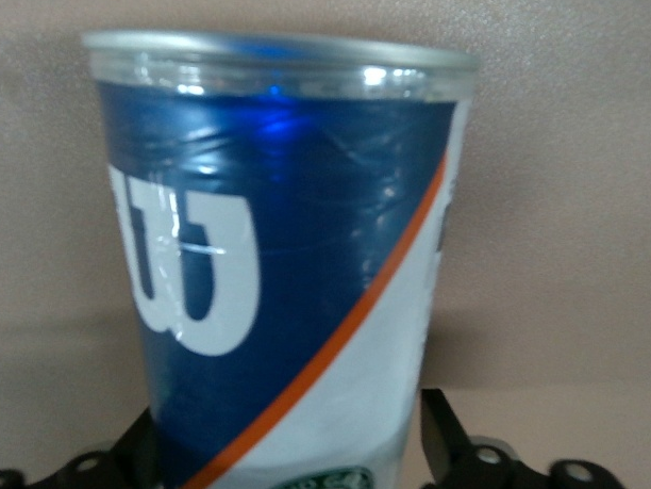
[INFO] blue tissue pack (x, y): Blue tissue pack not visible.
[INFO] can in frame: Yep.
